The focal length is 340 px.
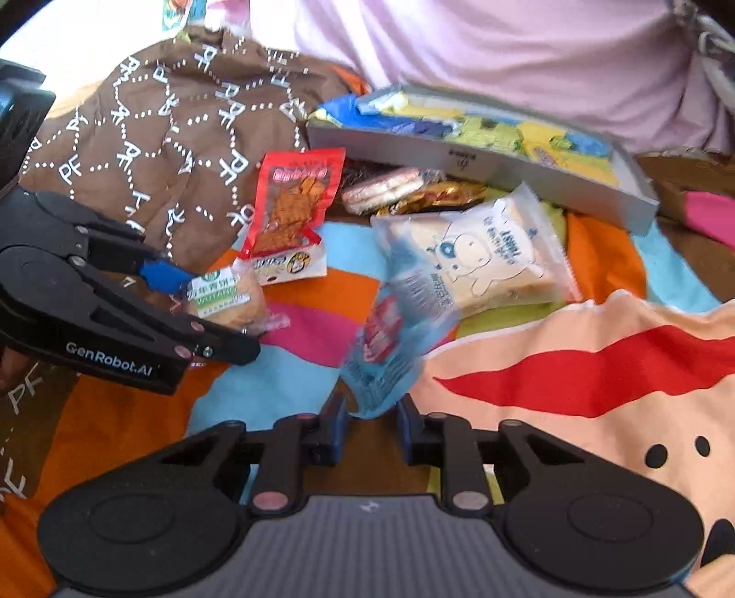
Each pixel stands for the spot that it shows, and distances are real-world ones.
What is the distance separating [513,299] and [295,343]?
0.493 ft

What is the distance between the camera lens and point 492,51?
363 mm

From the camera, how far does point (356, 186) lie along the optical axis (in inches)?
11.06

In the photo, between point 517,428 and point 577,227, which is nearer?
point 517,428

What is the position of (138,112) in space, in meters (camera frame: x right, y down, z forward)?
(-0.287, -0.254, 0.287)

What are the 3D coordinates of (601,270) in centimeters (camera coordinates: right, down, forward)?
(18.0, -3.8, 22.1)

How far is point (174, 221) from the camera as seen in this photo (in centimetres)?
23.6

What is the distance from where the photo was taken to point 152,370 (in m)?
0.100

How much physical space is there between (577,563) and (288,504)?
0.050 m

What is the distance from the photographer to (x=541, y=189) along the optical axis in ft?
0.808

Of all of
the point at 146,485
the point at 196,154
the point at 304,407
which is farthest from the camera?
the point at 196,154

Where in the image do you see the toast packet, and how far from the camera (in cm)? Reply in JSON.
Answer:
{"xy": [487, 258], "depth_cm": 22.2}

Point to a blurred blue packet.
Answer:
(391, 341)

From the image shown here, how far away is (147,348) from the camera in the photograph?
96 millimetres

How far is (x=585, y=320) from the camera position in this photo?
0.207m

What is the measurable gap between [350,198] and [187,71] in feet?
0.957

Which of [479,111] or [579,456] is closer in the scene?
[579,456]

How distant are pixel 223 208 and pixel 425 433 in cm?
27.6

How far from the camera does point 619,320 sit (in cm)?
19.1
